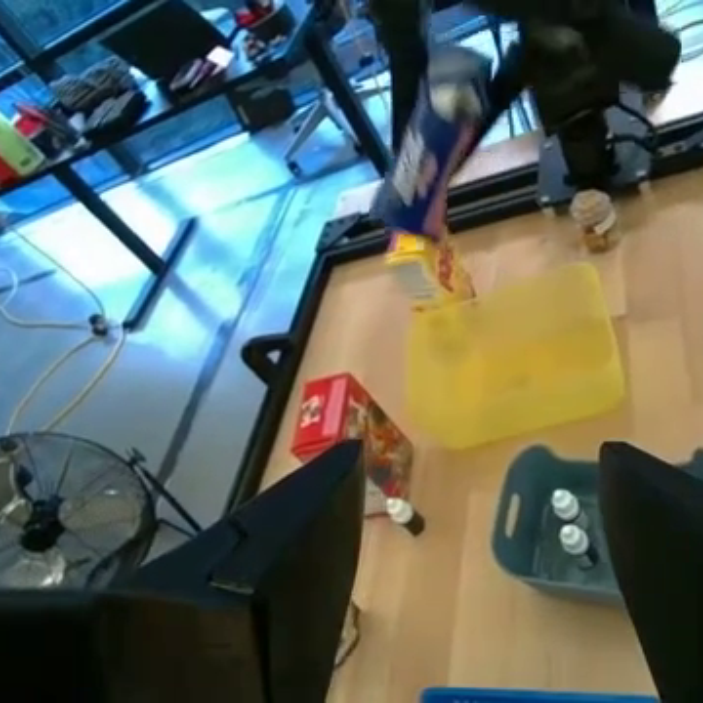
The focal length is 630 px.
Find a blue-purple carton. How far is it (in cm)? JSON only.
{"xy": [448, 116], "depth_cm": 28.2}
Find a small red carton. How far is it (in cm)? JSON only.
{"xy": [340, 411], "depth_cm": 50.1}
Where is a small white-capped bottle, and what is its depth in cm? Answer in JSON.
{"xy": [575, 539], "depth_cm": 43.2}
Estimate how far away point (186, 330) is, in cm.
279.7
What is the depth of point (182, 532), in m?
1.946
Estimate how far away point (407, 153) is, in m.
0.293
